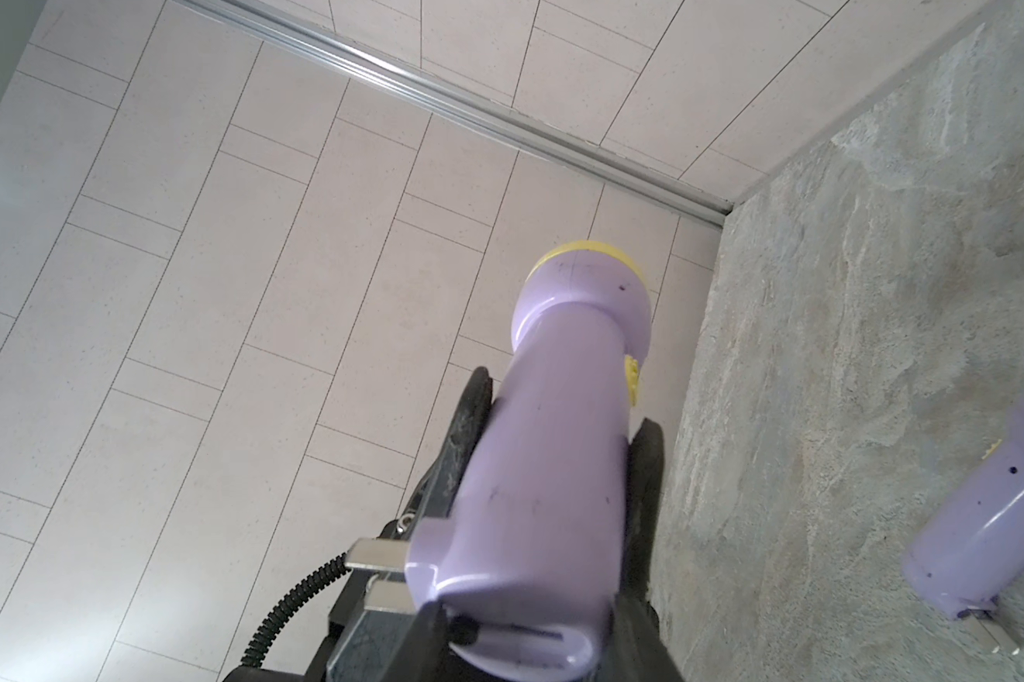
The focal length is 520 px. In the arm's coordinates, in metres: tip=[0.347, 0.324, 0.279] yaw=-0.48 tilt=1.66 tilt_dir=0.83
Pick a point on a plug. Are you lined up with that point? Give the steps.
Plug: pixel (429, 556)
Where the gripper would land if it went straight down: (548, 629)
Offset right in the image ~ -0.002 m
Offset up in the image ~ 0.011 m
Image right, in the arm's axes = (cos(yaw), sin(yaw)) = (cos(-0.48), sin(-0.48)) = (0.887, -0.462)
Image up, in the arm's axes = (-sin(yaw), cos(yaw)) = (0.462, 0.887)
Move = offset right * image right + offset up * image up = -0.002 * (0.887, -0.462) + 0.011 * (0.462, 0.887) = (0.003, 0.011) m
New position = tip + move = (0.347, 0.324) + (0.003, 0.011) = (0.350, 0.335) m
Length of the move = sqrt(0.003**2 + 0.011**2) = 0.011 m
Lined up (within 0.02 m)? 0.011 < 0.02, so yes
